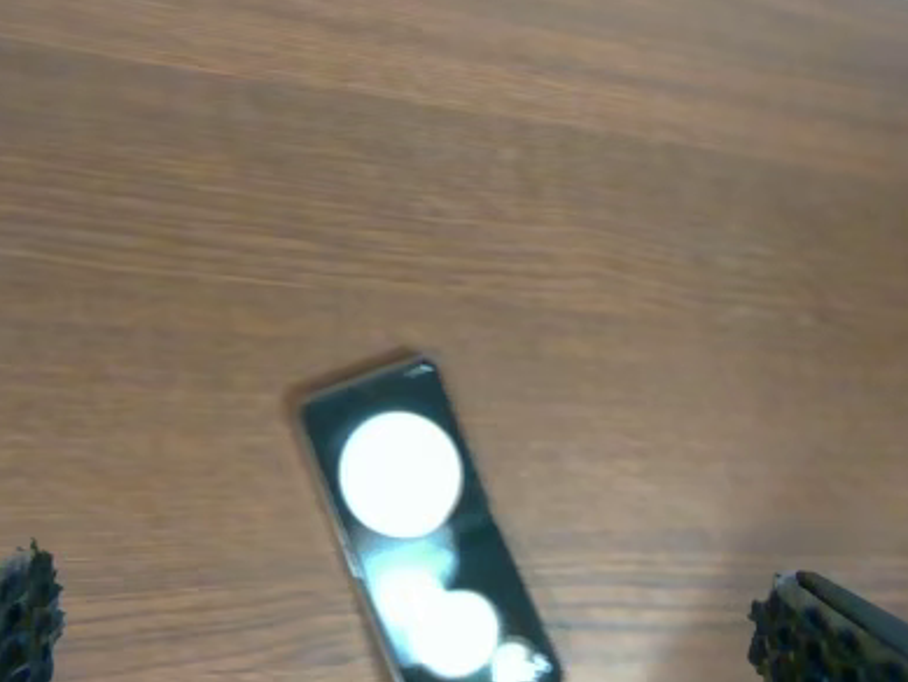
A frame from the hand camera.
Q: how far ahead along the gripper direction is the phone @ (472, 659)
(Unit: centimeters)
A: Roughly 16.6 centimeters.
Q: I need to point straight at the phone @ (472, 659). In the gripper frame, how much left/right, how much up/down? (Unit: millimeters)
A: Right by 22 millimeters, then down by 202 millimeters.
